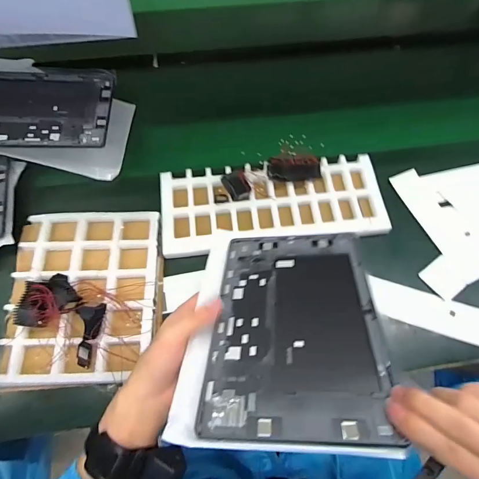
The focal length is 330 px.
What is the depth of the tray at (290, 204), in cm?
57.4
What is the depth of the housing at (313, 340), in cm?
35.6
